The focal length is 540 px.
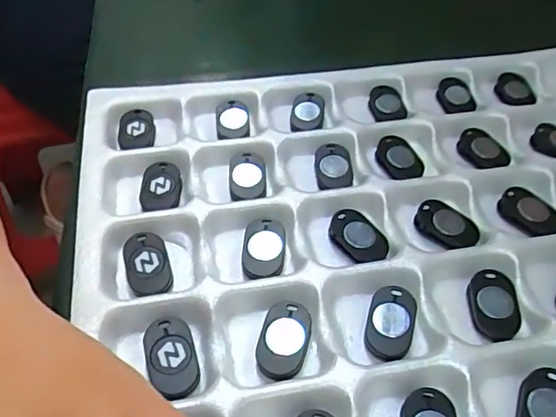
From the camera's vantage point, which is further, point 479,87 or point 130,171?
point 479,87

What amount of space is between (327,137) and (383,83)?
0.195 ft

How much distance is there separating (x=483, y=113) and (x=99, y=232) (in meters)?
0.204

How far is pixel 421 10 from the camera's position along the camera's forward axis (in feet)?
1.526

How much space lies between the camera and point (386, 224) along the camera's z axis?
24.3 cm

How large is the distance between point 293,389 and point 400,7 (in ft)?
1.244

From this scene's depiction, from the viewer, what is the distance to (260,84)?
1.000 ft

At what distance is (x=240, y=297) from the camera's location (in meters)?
0.213

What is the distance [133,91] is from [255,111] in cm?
6.9

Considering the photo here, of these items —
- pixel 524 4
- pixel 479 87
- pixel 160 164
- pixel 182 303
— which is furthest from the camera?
pixel 524 4

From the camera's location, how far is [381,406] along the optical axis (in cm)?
18.9

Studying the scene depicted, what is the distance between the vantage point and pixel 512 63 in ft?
1.042

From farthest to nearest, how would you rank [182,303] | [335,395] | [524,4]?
[524,4] > [182,303] > [335,395]

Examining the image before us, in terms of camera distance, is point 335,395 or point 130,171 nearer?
point 335,395

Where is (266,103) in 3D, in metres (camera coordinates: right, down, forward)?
(-0.006, -0.060, 0.306)

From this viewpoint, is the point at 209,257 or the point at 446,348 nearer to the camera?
the point at 446,348

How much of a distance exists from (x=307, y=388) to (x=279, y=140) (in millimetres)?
132

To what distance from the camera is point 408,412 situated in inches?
7.20

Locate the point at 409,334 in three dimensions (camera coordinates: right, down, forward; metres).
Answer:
(0.049, 0.048, 0.203)

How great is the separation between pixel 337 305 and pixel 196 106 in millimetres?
143

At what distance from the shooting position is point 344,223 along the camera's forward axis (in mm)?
237

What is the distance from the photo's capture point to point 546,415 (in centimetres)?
18.1

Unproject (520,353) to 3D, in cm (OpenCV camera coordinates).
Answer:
(8.8, 5.3, 19.6)
